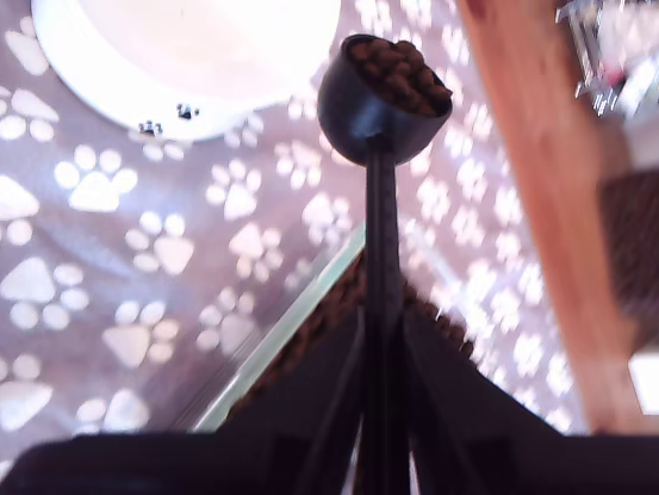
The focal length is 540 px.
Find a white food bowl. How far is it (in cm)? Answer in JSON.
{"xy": [161, 17], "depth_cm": 25.8}
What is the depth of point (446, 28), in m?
0.456
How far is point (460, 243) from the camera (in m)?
0.408
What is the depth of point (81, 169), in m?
0.247
